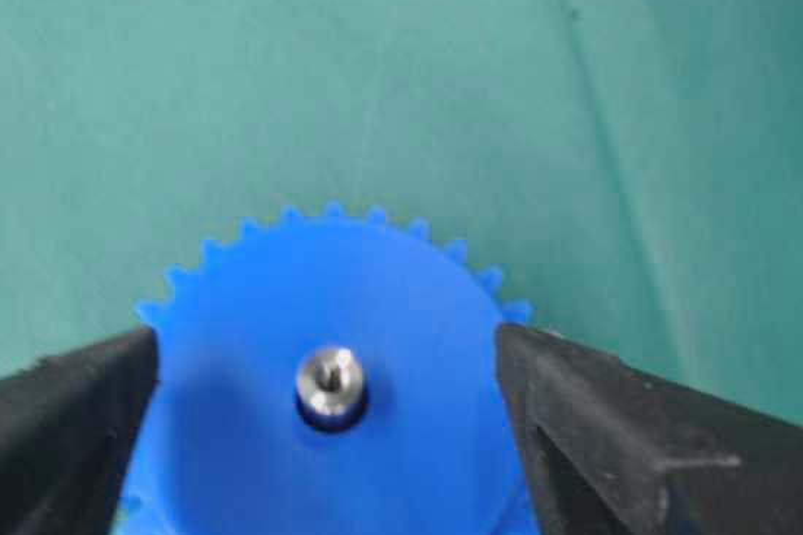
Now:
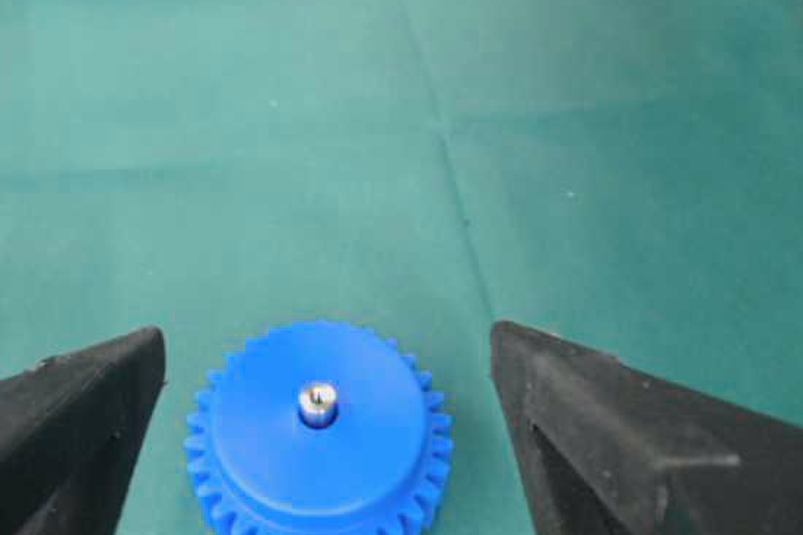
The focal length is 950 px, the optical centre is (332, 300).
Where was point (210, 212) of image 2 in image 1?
[129, 1]
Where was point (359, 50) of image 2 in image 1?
out of view
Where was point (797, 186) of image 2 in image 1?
out of view
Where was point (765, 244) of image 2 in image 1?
out of view
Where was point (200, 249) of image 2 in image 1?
[113, 70]
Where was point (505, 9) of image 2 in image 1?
out of view
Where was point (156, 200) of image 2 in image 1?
out of view
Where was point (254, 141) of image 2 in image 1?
out of view
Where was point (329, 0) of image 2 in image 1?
out of view
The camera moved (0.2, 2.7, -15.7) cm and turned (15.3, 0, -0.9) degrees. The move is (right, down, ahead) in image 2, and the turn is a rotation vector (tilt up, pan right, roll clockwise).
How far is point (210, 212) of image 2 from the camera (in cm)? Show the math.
In image 1: (129, 1)
Lens distortion: small
With the camera's turn undone = (129, 1) rotated by (-15.3, 0, 0.9) degrees = (141, 261)
Disparity in x = 141 - 210 = -69 px
Pixels from centre = 141 - 332 = -191 px
Depth = (focal length * move right - pixels from centre * move ahead) / disparity = (950 * 0.2 - (-191) * (-15.7)) / (-69) = (190 - 2998.7) / (-69) = -2808.7 / (-69) = 40.7 cm
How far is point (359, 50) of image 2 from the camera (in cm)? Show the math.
In image 1: out of view, so can't triangulate
Depth by eye ~ 45.1 cm
